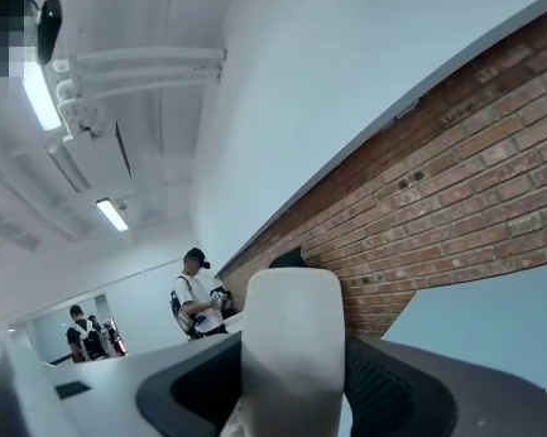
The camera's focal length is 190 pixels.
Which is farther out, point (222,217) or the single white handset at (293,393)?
point (222,217)
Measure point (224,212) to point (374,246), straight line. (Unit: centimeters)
approx. 172.8 cm
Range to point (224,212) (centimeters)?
approx. 218.7 cm
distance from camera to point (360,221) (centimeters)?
approx. 86.6 cm
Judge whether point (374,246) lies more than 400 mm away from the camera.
yes
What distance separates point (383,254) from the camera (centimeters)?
approx. 78.3 cm
